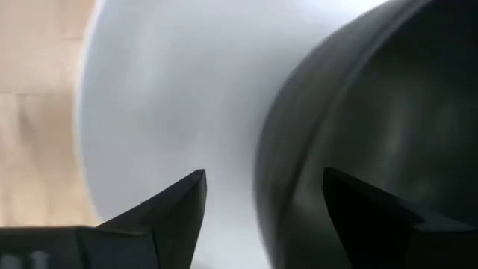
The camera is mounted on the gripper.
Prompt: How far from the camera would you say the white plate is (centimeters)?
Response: 11.2cm

